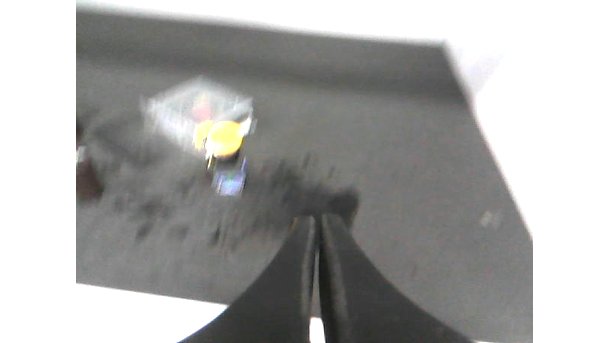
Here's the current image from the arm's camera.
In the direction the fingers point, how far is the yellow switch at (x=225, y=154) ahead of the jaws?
approximately 11.2 inches
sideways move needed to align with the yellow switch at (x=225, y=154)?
left by 3.9 inches
